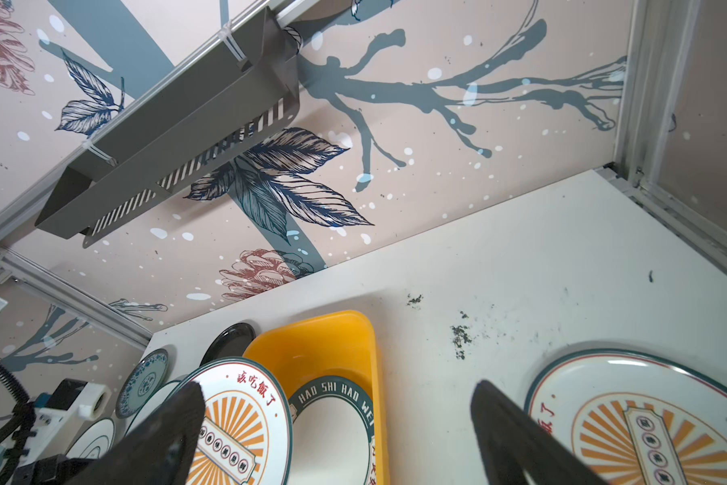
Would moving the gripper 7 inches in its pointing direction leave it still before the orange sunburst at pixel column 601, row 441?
Nope
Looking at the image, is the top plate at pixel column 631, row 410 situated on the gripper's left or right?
Right
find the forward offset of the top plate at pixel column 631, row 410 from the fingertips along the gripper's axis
109 millimetres
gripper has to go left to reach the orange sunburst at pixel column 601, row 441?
Nope
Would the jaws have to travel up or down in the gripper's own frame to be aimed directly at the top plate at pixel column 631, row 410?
Down
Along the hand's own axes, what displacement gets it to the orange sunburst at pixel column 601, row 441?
Right 255 millimetres, down 193 millimetres, forward 93 millimetres
